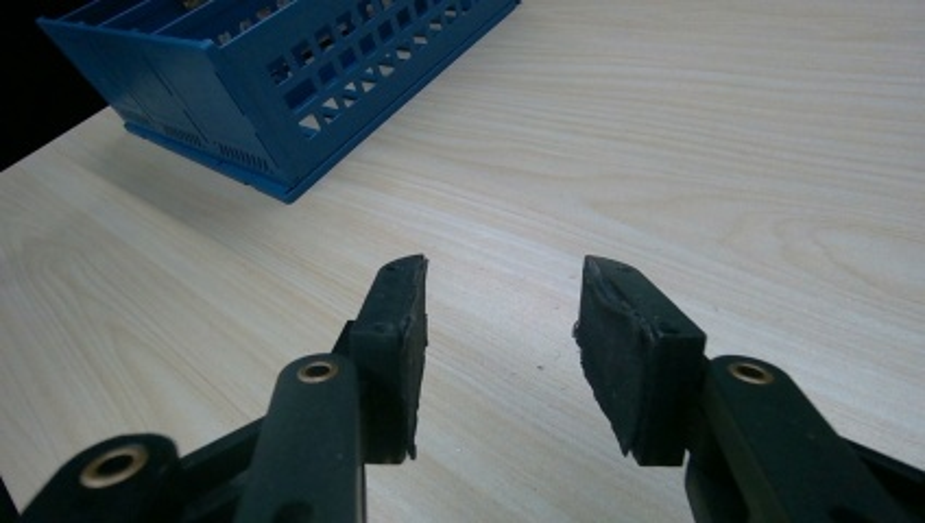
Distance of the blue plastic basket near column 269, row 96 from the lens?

250 mm

